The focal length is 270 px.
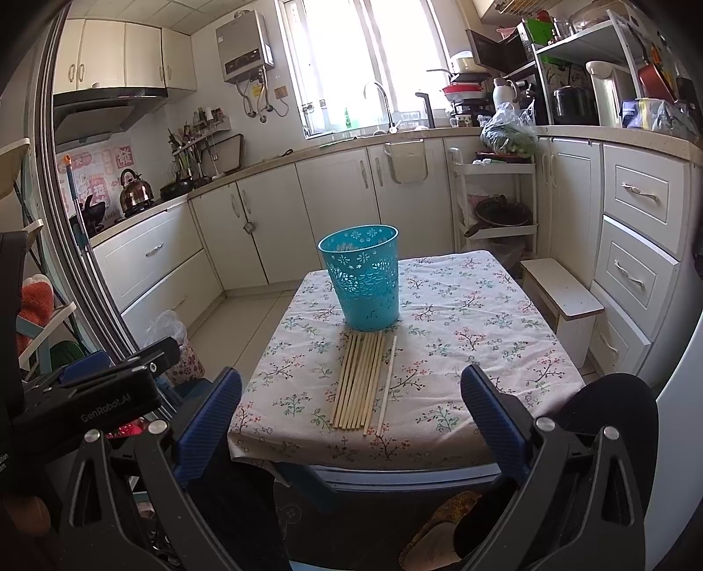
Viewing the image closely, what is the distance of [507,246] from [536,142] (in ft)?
1.674

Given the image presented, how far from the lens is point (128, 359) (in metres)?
0.103

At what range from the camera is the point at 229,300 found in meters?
1.706

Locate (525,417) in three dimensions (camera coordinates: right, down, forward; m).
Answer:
(0.060, 0.042, 0.073)

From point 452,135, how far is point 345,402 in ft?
4.067

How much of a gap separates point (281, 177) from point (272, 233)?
0.320 meters

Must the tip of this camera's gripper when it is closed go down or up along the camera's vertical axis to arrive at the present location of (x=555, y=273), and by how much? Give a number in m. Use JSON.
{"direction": "up", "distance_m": 0.113}

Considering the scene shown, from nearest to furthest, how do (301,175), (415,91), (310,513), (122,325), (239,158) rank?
(310,513)
(122,325)
(301,175)
(415,91)
(239,158)

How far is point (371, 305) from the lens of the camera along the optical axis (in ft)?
1.464

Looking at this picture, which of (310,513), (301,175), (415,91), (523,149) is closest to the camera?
(310,513)

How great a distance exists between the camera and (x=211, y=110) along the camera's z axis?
1.479 m

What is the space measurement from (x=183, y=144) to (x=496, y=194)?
84.60 inches

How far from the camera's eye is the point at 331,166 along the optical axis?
122.2 centimetres

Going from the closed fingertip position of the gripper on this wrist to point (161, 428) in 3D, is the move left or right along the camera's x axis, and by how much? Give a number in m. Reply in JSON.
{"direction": "left", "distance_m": 0.065}

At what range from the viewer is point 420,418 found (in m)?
0.294

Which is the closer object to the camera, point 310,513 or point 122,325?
point 310,513

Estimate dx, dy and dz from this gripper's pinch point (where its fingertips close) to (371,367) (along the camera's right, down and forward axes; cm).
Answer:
(2.8, 7.3, 26.7)

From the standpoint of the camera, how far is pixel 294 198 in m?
1.332

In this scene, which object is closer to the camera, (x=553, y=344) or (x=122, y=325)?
(x=553, y=344)

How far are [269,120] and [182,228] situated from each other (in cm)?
96.1

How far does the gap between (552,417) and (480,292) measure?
1.015ft

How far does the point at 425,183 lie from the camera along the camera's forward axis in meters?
1.199

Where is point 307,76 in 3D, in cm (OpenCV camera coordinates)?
(-31.3, -153.4, 142.2)

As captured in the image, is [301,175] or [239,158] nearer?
[301,175]

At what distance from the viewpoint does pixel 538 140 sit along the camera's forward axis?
0.759 meters

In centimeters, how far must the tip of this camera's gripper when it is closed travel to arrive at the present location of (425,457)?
22.2

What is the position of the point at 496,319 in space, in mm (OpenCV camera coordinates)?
(250, 43, 420)
